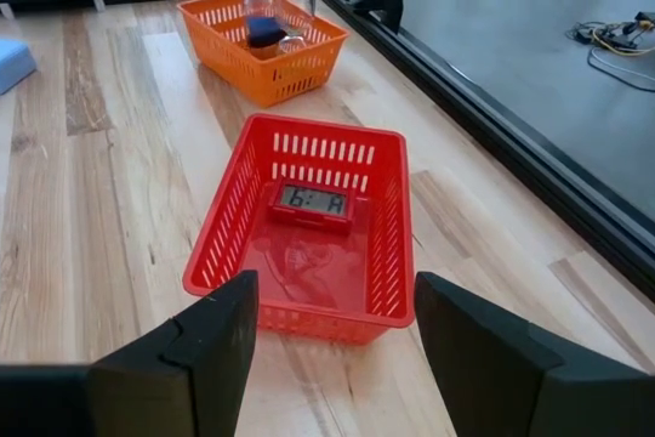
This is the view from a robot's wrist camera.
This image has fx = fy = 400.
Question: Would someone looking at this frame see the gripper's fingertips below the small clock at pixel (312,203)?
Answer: yes

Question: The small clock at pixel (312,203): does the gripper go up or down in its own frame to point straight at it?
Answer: down

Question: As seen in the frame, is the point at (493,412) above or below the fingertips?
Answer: below

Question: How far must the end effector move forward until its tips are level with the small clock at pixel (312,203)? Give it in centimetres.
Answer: 18.1 centimetres

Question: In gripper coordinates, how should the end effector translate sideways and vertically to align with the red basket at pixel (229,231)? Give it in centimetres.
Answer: 5.5 centimetres left, then 3.6 centimetres down

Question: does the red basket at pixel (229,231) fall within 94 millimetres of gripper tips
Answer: no

